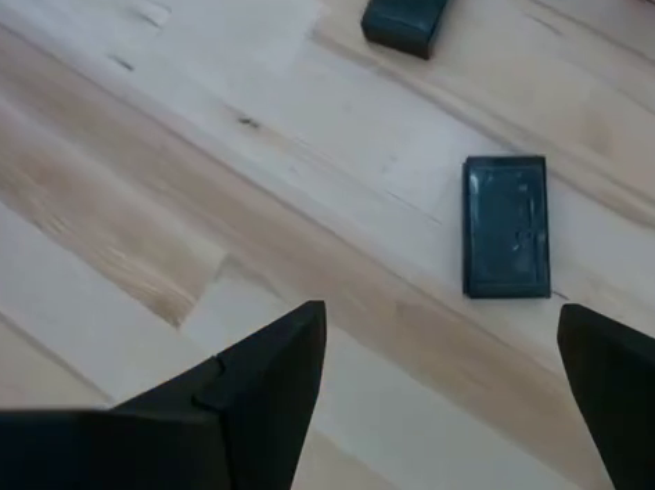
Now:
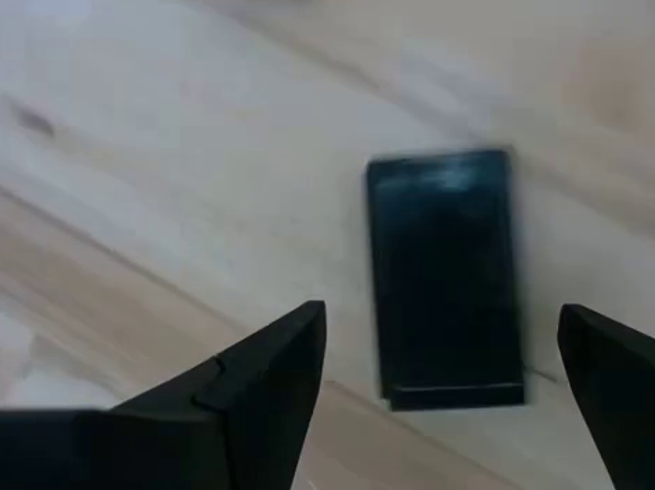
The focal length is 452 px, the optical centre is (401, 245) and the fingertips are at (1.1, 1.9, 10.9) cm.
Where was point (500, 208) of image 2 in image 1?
[540, 188]
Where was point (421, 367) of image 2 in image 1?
[490, 272]
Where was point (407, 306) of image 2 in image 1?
[484, 239]
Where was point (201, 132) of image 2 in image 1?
[352, 135]
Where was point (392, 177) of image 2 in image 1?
[479, 167]
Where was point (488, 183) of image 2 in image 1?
[534, 175]
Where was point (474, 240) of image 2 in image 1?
[524, 205]
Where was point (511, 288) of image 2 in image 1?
[545, 232]
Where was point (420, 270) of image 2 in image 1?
[492, 219]
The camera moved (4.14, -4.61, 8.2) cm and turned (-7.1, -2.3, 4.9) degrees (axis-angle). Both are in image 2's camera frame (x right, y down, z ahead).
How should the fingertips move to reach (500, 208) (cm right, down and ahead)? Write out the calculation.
In image 1: (540, 188)
Lens distortion: small
Corrected for the turn = (540, 188) rotated by (7.1, 2.3, -4.9) degrees = (556, 116)
Disparity in y = 116 - 208 = -92 px
Pixels from centre = 116 - 245 = -129 px
Depth = (focal length * move down - pixels from centre * move ahead) / disparity = (452 * (-4.61) - (-129) * 8.2) / (-92) = (-2083.72 - (-1057.8)) / (-92) = -1025.92 / (-92) = 11.2 cm
Right of the camera = (x - centre x) * depth / focal length = (500 - 401) * 11.2 / 452 = 2.5 cm
Down from the camera = (y - centre y) * depth / focal length = (208 - 245) * 11.2 / 452 = -0.9 cm
From the fingertips = (right, down, depth) - fingertips = (2.5, -0.9, 11.2) - (1.1, 1.9, 10.9) = (1.4, -2.8, 0.3) cm
Between the fingers? no
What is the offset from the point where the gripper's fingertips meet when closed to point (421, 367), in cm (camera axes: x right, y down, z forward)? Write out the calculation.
In image 1: (490, 272)
Lens distortion: small
Corrected for the turn = (490, 272) rotated by (7.1, 2.3, -4.9) degrees = (509, 207)
Disparity in y = 207 - 367 = -160 px
Pixels from centre = 207 - 245 = -38 px
Depth = (focal length * move down - pixels from centre * move ahead) / disparity = (452 * (-4.61) - (-38) * 8.2) / (-160) = (-2083.72 - (-311.6)) / (-160) = -1772.12 / (-160) = 11.1 cm
Right of the camera = (x - centre x) * depth / focal length = (421 - 401) * 11.1 / 452 = 0.5 cm
Down from the camera = (y - centre y) * depth / focal length = (367 - 245) * 11.1 / 452 = 3.0 cm
From the fingertips = (right, down, depth) - fingertips = (0.5, 3.0, 11.1) - (1.1, 1.9, 10.9) = (-0.6, 1.1, 0.2) cm
Between the fingers? maybe
